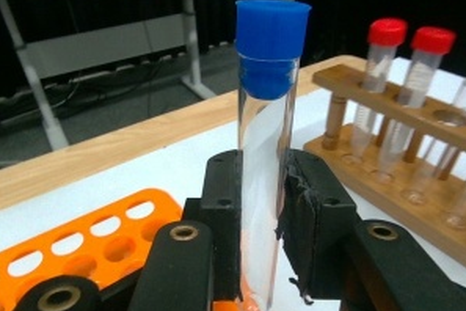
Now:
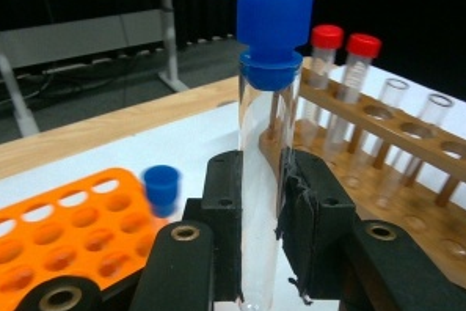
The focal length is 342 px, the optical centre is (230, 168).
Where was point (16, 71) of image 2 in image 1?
[43, 81]
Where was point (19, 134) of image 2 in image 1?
[49, 145]
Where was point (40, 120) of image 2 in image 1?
[67, 129]
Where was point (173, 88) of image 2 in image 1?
[197, 93]
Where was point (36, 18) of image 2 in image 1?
[62, 28]
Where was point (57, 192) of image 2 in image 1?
[88, 218]
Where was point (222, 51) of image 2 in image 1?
hidden
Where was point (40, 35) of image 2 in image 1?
[65, 45]
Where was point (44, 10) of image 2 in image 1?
[69, 20]
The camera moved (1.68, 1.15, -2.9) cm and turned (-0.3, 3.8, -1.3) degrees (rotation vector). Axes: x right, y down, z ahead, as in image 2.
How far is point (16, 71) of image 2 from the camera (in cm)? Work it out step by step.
Same point in image 1: (43, 81)
Lens distortion: small
With the camera's turn undone = (43, 81) rotated by (0.3, -3.8, 1.3) degrees = (14, 71)
Shift in x = 14 - 16 = -2 px, too small to triangulate
Depth by eye ≈ 184.0 cm
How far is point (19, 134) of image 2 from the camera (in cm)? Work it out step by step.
Same point in image 1: (49, 145)
Lens distortion: small
With the camera's turn undone = (49, 145) rotated by (0.3, -3.8, 1.3) degrees = (19, 138)
Shift in y = 138 - 134 = 4 px, too small to triangulate
Depth by eye ≈ 148.7 cm
